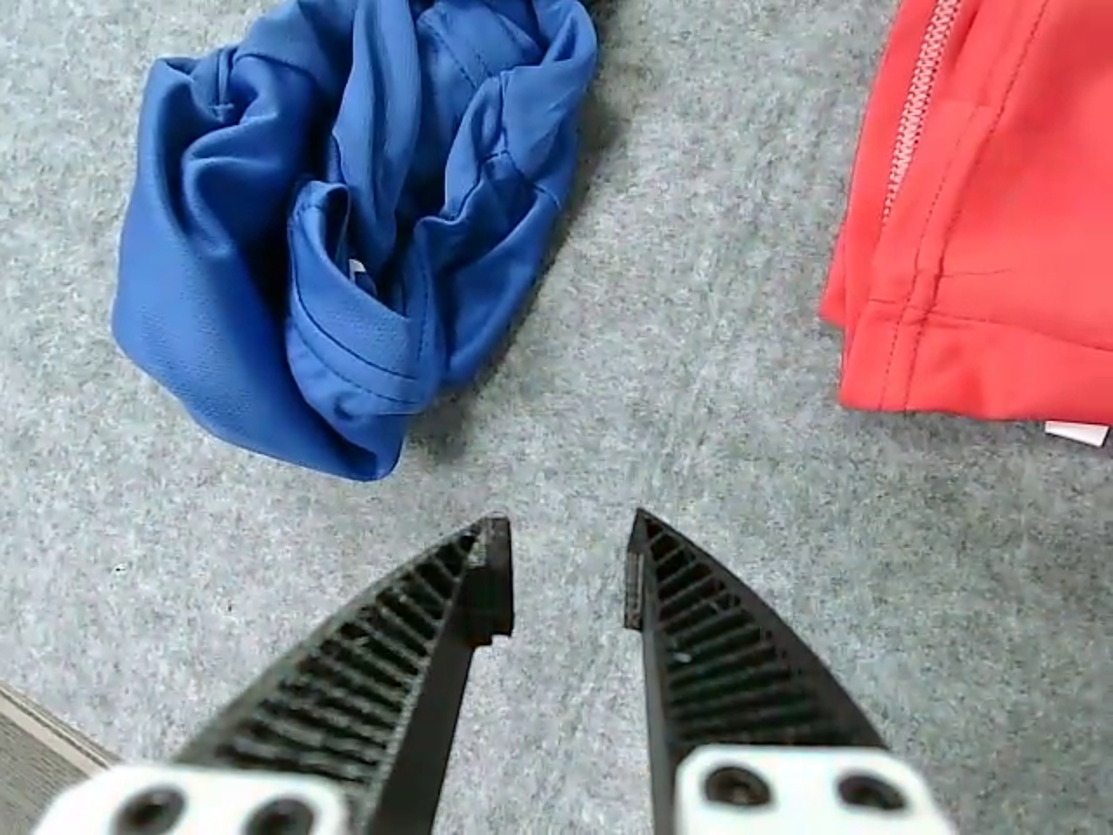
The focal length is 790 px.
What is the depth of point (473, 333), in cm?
26.9
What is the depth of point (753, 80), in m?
0.255
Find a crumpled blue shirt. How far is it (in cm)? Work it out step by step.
Location: (350, 228)
Edges: (136, 175), (547, 256)
Size in pixels = √((547 - 136)² + (256 - 175)²) = 419 px
Physical size ≈ 12.4 cm
Depth = focal length · physical size / size in pixels = 790 · 12.4 / 419 = 23.4 cm
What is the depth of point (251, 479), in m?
0.309
